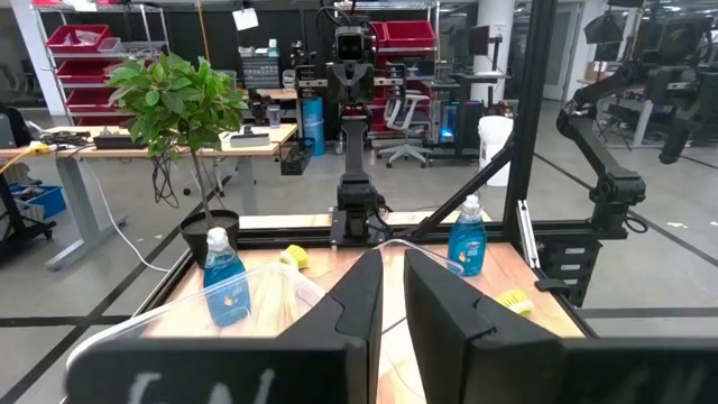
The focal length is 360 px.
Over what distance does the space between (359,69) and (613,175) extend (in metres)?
0.63

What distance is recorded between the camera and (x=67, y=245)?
2623 millimetres

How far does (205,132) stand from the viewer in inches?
26.73

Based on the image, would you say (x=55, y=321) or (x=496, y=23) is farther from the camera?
(x=496, y=23)

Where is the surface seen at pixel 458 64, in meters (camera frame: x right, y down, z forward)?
(1.102, -1.614, 4.146)

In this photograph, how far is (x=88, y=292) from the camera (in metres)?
2.11

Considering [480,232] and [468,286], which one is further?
[480,232]

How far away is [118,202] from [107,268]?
122.4cm

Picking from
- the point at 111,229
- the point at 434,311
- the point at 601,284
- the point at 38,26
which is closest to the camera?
the point at 434,311

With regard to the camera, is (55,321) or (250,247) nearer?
(250,247)

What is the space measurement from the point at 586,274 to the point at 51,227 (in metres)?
3.44

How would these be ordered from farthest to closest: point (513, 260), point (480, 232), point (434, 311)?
point (513, 260) → point (480, 232) → point (434, 311)

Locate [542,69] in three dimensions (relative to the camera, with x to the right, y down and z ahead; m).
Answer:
(0.350, -0.265, 0.700)

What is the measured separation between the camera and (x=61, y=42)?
406.5 cm

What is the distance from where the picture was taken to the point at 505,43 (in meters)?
4.28

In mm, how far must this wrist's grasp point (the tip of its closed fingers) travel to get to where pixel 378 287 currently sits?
30

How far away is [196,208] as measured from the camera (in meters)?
3.18

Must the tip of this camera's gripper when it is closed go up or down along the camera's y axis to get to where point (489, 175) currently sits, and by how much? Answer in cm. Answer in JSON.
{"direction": "up", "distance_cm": 8.4}

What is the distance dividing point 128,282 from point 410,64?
3.39 metres

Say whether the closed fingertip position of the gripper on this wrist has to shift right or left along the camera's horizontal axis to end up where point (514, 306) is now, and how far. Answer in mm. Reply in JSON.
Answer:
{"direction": "right", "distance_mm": 243}

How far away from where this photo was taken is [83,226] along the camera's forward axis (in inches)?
101.03

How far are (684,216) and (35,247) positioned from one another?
196.24 inches

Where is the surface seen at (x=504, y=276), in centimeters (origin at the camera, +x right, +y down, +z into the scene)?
(28.7, 14.4, 73.2)

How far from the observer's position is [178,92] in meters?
0.59

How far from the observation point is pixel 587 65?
4.71 metres

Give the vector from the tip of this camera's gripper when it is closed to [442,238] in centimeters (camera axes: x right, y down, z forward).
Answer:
(17.6, 5.7, 73.2)

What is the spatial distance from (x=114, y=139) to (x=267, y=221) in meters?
1.60
